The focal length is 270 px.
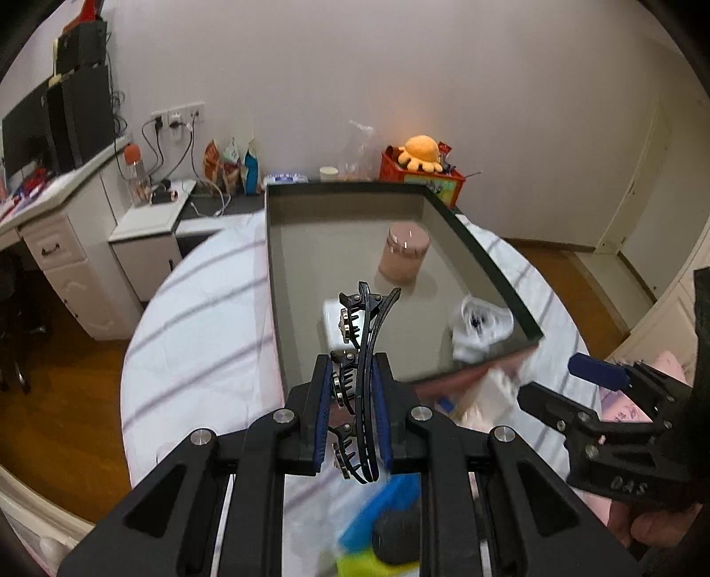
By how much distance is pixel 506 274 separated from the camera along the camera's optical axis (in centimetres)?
35.2

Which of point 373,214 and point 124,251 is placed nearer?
point 373,214

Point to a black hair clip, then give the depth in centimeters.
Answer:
(361, 390), 11.2 centimeters

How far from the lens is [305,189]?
343 millimetres

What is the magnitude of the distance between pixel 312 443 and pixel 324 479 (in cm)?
13.7

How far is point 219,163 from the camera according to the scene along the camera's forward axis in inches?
35.58

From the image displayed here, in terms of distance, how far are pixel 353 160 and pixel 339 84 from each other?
33.5cm

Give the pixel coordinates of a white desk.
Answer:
(54,223)

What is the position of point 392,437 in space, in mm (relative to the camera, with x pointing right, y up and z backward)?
(12, -41, -69)

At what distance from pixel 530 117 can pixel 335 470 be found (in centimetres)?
169.6

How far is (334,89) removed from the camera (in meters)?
0.869

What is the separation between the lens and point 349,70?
2.677 feet

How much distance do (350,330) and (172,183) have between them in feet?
4.097

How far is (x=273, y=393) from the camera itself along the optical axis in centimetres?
20.9

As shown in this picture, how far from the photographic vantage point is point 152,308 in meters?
0.245

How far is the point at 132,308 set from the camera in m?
0.907

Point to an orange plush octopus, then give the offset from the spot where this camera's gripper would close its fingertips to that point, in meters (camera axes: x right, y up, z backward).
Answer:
(420, 154), offset (0.291, 0.591, -0.847)

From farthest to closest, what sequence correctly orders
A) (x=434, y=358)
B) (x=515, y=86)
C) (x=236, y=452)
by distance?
(x=515, y=86) → (x=434, y=358) → (x=236, y=452)

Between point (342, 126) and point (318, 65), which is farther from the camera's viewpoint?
point (342, 126)

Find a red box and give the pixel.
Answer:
[420, 180]

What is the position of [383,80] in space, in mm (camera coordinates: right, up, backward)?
(142, 863, -861)
